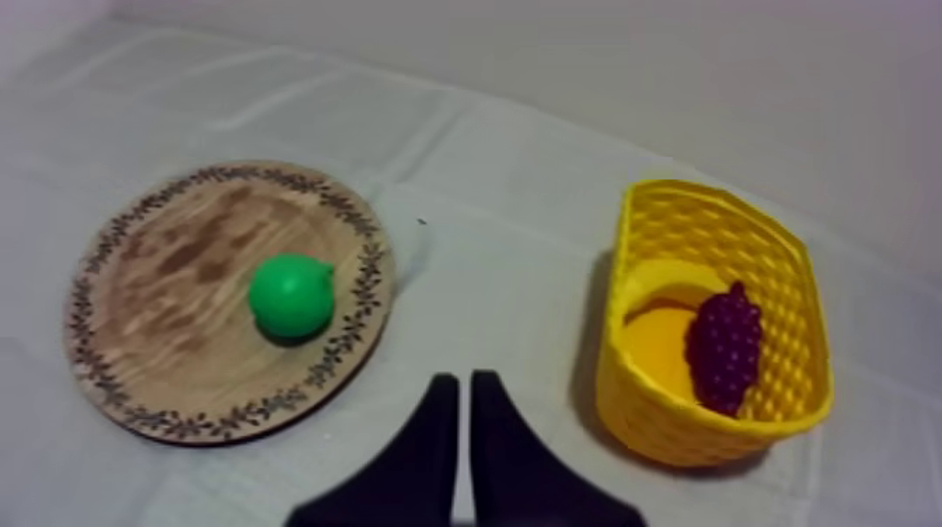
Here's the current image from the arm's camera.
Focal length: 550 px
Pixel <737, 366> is 0.04m above the table.
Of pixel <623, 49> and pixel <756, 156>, pixel <623, 49> is higher.
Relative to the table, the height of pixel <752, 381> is 0.03m.
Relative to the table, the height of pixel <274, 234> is 0.00m.
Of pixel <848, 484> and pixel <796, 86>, pixel <848, 484> is lower.
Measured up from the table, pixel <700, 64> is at 0.12m.
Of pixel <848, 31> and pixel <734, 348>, pixel <848, 31> is higher.
